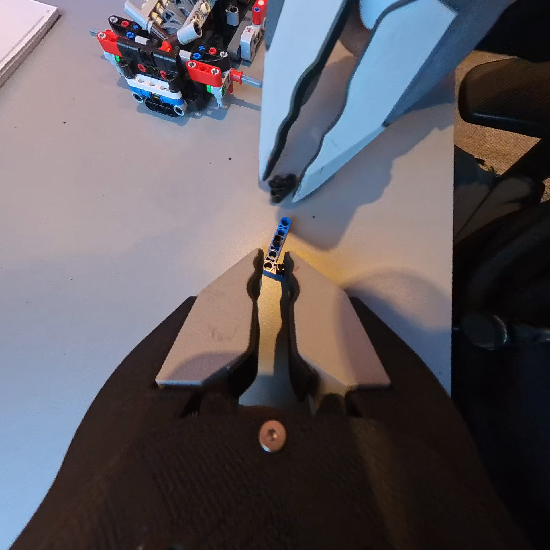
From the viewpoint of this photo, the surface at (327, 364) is 69mm away.
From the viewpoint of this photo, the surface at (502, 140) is 1046mm away.
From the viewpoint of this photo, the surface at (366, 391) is 63mm away.
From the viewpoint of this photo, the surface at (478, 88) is 249mm away.
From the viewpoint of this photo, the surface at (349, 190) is 170mm away.
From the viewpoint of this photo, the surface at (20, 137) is 163mm away.
